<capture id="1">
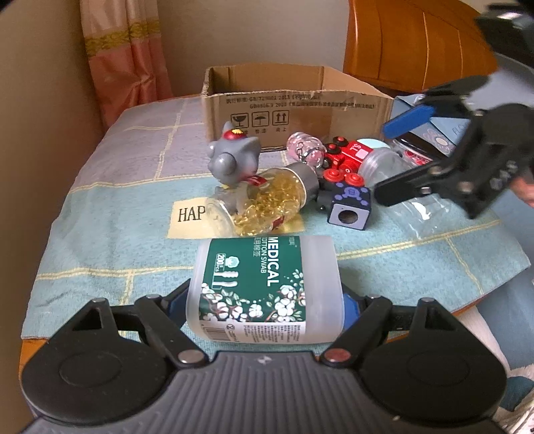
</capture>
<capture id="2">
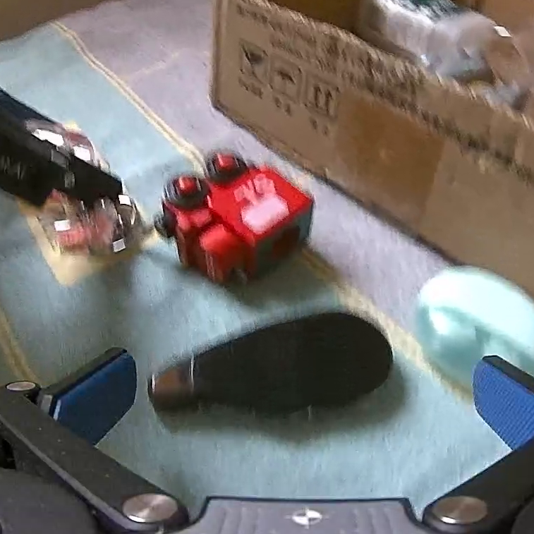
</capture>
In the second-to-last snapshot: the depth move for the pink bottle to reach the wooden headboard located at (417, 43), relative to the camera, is farther
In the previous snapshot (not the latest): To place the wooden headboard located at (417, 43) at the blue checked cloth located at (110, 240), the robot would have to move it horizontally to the left in the image.
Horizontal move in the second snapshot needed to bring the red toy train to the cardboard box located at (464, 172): right.
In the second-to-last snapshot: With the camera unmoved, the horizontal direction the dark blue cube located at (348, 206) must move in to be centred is left.
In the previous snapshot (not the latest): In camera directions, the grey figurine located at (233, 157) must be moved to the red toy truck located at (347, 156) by 12 centimetres right, 2 centimetres up and 7 centimetres forward.
